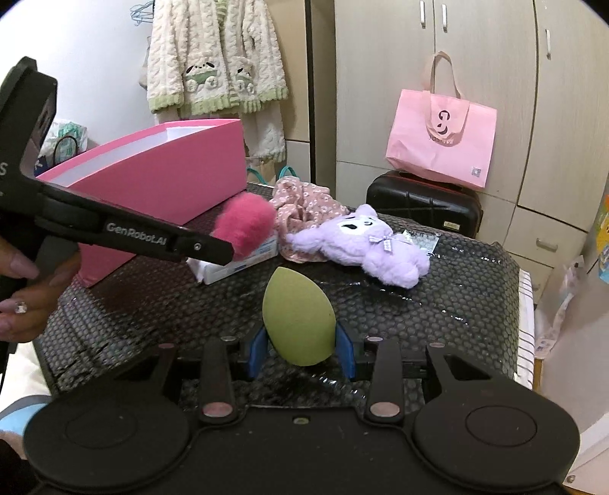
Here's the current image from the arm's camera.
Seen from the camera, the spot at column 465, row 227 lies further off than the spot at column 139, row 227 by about 57.7 centimeters.
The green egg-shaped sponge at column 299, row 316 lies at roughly 13.3 centimeters from the camera.
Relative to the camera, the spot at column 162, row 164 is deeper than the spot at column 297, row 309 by 14.8 centimeters.
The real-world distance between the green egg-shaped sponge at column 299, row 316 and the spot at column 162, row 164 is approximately 25.5 centimeters.
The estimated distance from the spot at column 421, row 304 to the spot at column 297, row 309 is 13.2 centimeters.
